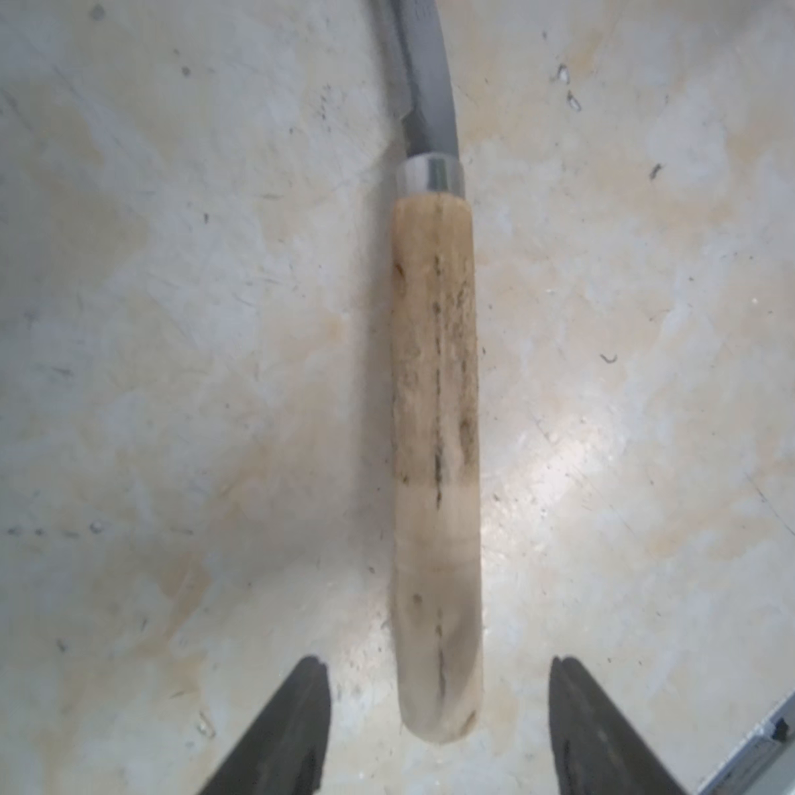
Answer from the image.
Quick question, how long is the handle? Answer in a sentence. I make the handle about 12.8 cm.
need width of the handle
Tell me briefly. About 2.0 cm, judging by the image.
